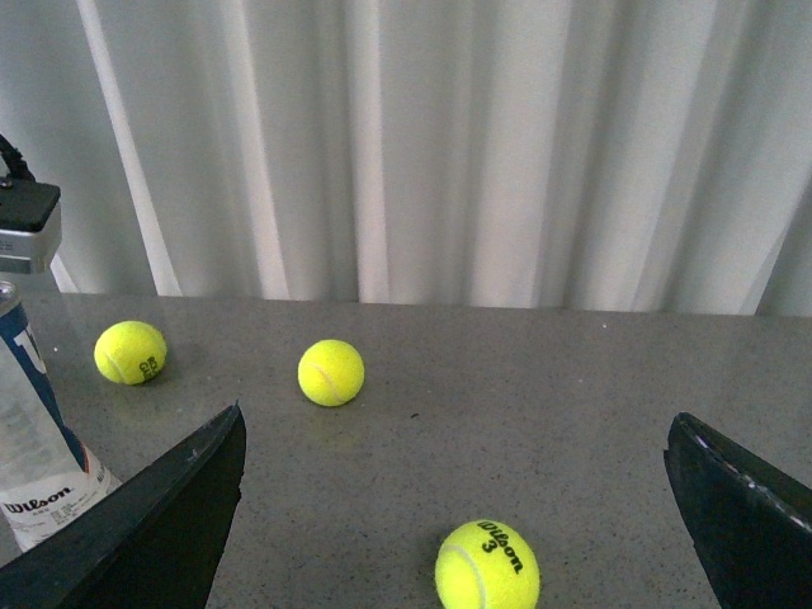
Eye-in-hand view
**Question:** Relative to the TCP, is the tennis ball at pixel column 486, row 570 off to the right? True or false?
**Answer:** True.

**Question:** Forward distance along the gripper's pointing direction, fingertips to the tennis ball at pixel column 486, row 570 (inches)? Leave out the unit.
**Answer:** 4

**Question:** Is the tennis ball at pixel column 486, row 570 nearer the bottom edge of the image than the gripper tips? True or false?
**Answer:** True.

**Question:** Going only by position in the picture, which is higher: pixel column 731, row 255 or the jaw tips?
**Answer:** Pixel column 731, row 255.

